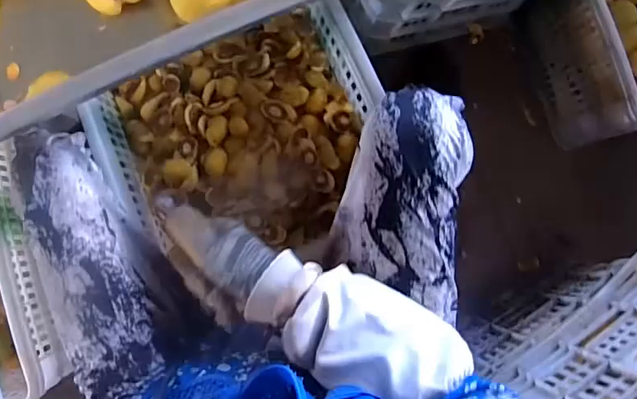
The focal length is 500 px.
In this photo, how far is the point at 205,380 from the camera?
1.430ft

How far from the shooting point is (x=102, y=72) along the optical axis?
0.380 m

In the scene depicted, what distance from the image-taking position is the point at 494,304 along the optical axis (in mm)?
845

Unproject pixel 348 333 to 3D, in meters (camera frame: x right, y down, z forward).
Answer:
(0.027, 0.110, 0.403)

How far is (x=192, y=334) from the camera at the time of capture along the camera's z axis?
509 millimetres

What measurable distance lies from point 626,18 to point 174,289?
0.753 metres

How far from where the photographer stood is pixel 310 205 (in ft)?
2.169

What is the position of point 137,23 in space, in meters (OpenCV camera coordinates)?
(-0.182, -0.178, 0.462)

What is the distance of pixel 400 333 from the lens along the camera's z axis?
0.402 m

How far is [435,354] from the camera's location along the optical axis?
37.9 centimetres

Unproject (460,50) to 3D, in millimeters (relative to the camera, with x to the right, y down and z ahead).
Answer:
(274, -268, 887)

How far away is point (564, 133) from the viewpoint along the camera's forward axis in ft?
2.744

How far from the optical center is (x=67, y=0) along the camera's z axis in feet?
1.439
